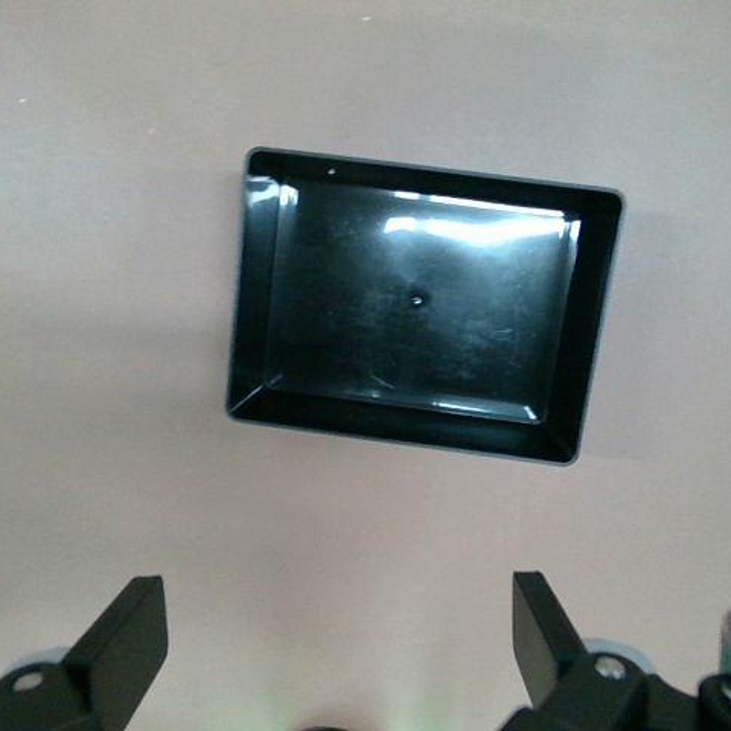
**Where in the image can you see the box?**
(588, 337)

